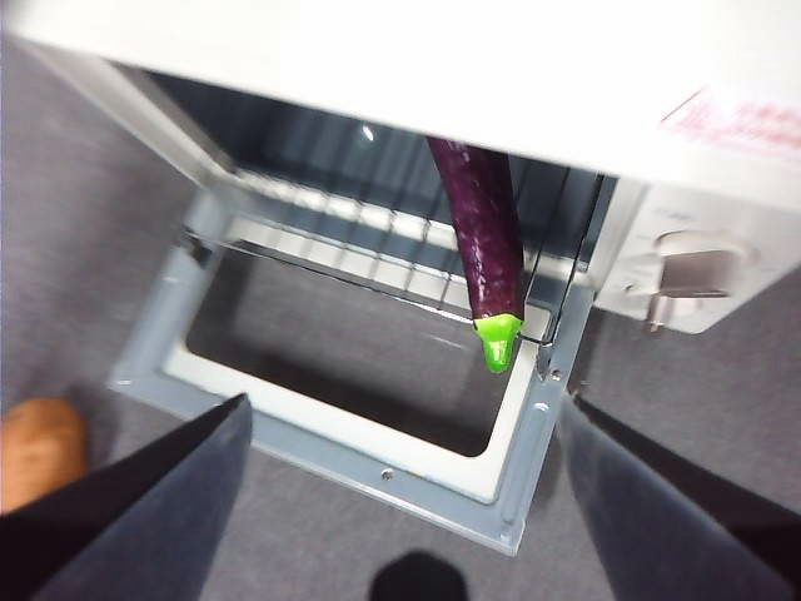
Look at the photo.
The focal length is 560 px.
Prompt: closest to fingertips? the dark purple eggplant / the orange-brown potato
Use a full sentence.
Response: Looking at the dark purple eggplant and the orange-brown potato, the one closer to the robot's fingers is the dark purple eggplant.

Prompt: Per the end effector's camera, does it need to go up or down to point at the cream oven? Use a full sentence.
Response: In the wrist camera frame, the gripper points at the cream oven by going up.

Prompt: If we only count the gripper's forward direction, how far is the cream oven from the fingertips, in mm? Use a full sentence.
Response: The fingertips would draw even with the cream oven after a forward move of 133 mm.

